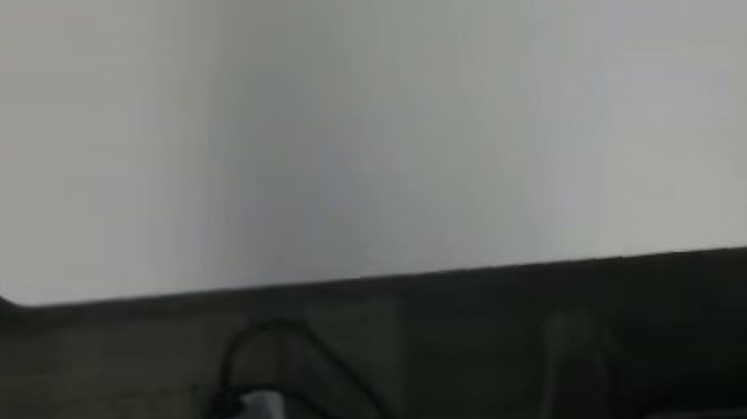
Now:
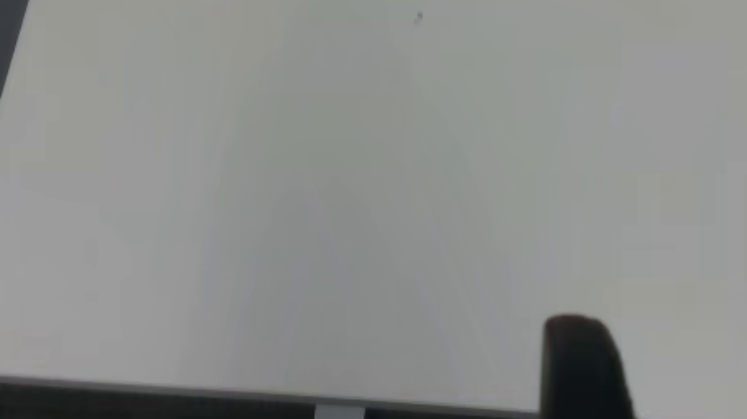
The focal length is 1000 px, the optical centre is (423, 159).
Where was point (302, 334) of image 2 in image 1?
[312, 230]
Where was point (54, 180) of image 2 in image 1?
[44, 117]
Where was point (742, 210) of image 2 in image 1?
[713, 34]
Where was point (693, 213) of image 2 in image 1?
[665, 46]
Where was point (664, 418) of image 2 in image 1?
[645, 251]
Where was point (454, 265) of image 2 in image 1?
[441, 140]
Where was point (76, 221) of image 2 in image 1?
[76, 156]
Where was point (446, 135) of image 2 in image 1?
[411, 3]
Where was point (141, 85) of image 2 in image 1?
[97, 1]
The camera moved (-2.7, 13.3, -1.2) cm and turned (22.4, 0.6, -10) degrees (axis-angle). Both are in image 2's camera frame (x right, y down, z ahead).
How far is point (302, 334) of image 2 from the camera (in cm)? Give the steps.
Match in image 1: (312, 230)
Lens distortion: small
Without the rotation = (312, 230) rotated by (-22.4, -0.6, 10) degrees = (240, 630)
Shift in y = 630 − 334 = 296 px
Pixels from centre = 630 − 159 = 471 px
Depth = (focal length × move down − pixels from centre × move ahead) / shift = (1000 × 13.3 − 471 × (-1.2)) / 296 = (13300 − (-565.2)) / 296 = 13865.2 / 296 = 46.8 cm
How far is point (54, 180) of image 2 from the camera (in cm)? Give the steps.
Match in image 1: (44, 117)
Lens distortion: small
Without the rotation = (44, 117) rotated by (-22.4, -0.6, 10) degrees = (-9, 449)
Shift in y = 449 − 180 = 269 px
Pixels from centre = 449 − 159 = 290 px
Depth = (focal length × move down − pixels from centre × move ahead) / shift = (1000 × 13.3 − 290 × (-1.2)) / 269 = (13300 − (-348)) / 269 = 13648 / 269 = 50.7 cm
